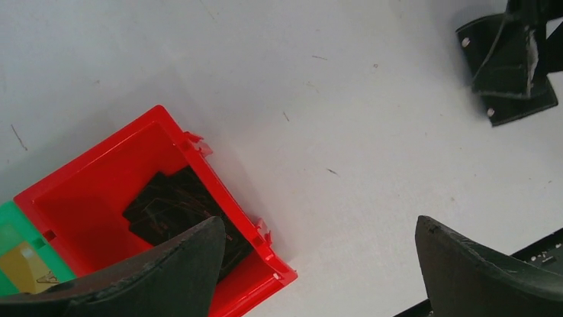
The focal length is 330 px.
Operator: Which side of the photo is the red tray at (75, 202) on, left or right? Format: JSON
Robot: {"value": "left"}
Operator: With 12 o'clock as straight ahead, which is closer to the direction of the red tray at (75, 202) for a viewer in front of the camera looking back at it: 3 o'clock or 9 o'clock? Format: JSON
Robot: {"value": "3 o'clock"}
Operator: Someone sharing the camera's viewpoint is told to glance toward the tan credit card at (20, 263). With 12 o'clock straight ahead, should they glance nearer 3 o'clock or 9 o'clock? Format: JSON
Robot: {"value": "9 o'clock"}
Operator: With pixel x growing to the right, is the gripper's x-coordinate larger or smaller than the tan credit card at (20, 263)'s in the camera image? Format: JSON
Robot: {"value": "larger"}
